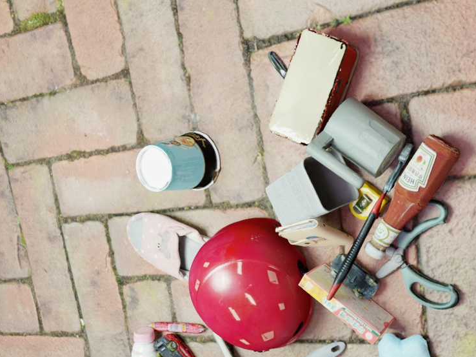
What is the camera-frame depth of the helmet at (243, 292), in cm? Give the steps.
Opposite edges: (253, 218), (253, 351)
Physical size across the view ≈ 22.5 cm
Size in pixels = 351 - 218 = 133 px
Focal length ≈ 590 px
Depth = focal length * physical size / size in pixels = 590 * 22.5 / 133 = 99.8 cm
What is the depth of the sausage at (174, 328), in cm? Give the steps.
Opposite edges: (147, 325), (206, 329)
Physical size across the view ≈ 11.9 cm
Size in pixels = sqrt((206 - 147)^2 + (329 - 325)^2) = 59 px
Depth = focal length * physical size / size in pixels = 590 * 11.9 / 59 = 119.0 cm
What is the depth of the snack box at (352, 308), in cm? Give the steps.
Opposite edges: (306, 272), (384, 332)
Physical size across the view ≈ 16.2 cm
Size in pixels = sqrt((384 - 306)^2 + (332 - 272)^2) = 98 px
Depth = focal length * physical size / size in pixels = 590 * 16.2 / 98 = 97.5 cm
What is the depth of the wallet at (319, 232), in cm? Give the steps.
Opposite edges: (279, 235), (350, 235)
Physical size across the view ≈ 11.7 cm
Size in pixels = 350 - 279 = 71 px
Depth = focal length * physical size / size in pixels = 590 * 11.7 / 71 = 97.2 cm
